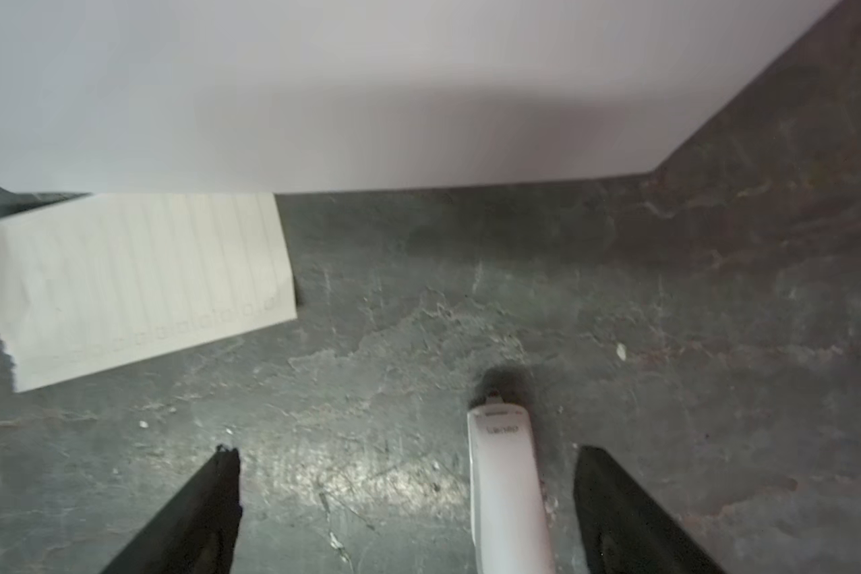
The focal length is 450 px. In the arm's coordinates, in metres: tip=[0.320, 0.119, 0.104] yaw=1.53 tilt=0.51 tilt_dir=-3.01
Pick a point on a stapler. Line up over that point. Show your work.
Stapler: pixel (508, 512)
Spot straight below the gripper: (425, 362)
Gap right in the picture ≈ 0.030 m
Gap up in the picture ≈ -0.040 m
Picture right, in the arm's axes = (cos(yaw), sin(yaw)) = (cos(1.53), sin(1.53)) = (0.041, 0.999)
Picture up, in the arm's axes = (-sin(yaw), cos(yaw)) = (-0.999, 0.041)
Move = gap right × picture right + gap up × picture up = 0.030 × (0.041, 0.999) + (-0.040) × (-0.999, 0.041) = (0.041, 0.028) m
Target = tip + move = (0.320, 0.119) + (0.041, 0.028) = (0.361, 0.147) m
Length of the move = √(0.041² + 0.028²) = 0.050 m
Lined up already (within 0.02 m)? 0.050 ≥ 0.02, so no
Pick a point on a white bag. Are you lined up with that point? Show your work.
White bag: pixel (321, 36)
Spot straight below the gripper: (425, 362)
Gap right in the picture ≈ -0.019 m
Gap up in the picture ≈ 0.088 m
Picture right, in the arm's axes = (cos(yaw), sin(yaw)) = (cos(1.53), sin(1.53)) = (0.041, 0.999)
Picture up, in the arm's axes = (-sin(yaw), cos(yaw)) = (-0.999, 0.041)
Move = gap right × picture right + gap up × picture up = -0.019 × (0.041, 0.999) + 0.088 × (-0.999, 0.041) = (-0.089, -0.015) m
Target = tip + move = (0.320, 0.119) + (-0.089, -0.015) = (0.231, 0.104) m
Length of the move = √((-0.089)² + (-0.015)²) = 0.090 m
Lined up (within 0.02 m)? 0.090 ≥ 0.02, so no
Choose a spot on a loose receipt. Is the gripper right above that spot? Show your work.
Loose receipt: pixel (133, 289)
Spot straight below the gripper: (425, 362)
Gap right in the picture ≈ -0.127 m
Gap up in the picture ≈ 0.027 m
Picture right, in the arm's axes = (cos(yaw), sin(yaw)) = (cos(1.53), sin(1.53)) = (0.041, 0.999)
Picture up, in the arm's axes = (-sin(yaw), cos(yaw)) = (-0.999, 0.041)
Move = gap right × picture right + gap up × picture up = -0.127 × (0.041, 0.999) + 0.027 × (-0.999, 0.041) = (-0.032, -0.126) m
Target = tip + move = (0.320, 0.119) + (-0.032, -0.126) = (0.288, -0.007) m
Length of the move = √((-0.032)² + (-0.126)²) = 0.130 m
Lined up (within 0.02 m)? 0.130 ≥ 0.02, so no
